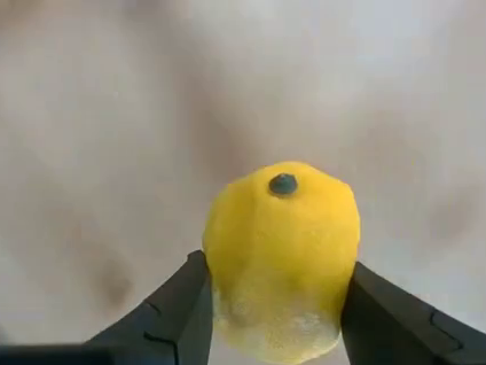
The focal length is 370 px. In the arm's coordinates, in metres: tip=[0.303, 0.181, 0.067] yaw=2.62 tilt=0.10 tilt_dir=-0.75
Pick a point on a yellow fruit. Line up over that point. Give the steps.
Yellow fruit: at (283, 228)
Spot straight below the gripper: (285, 273)
Gap right in the picture: about -0.002 m
Gap up in the picture: about 0.019 m
Picture right, in the arm's axes = (cos(yaw), sin(yaw)) = (cos(2.62), sin(2.62)) = (-0.867, 0.498)
Picture up, in the arm's axes = (-sin(yaw), cos(yaw)) = (-0.498, -0.867)
Move = gap right * picture right + gap up * picture up = -0.002 * (-0.867, 0.498) + 0.019 * (-0.498, -0.867) = (-0.008, -0.017) m
Goal = tip + move = (0.303, 0.181) + (-0.008, -0.017) = (0.295, 0.164) m
Distance to move = sqrt((-0.008)^2 + (-0.017)^2) = 0.019 m
Lined up already (within 0.02 m)? 0.019 < 0.02, so yes
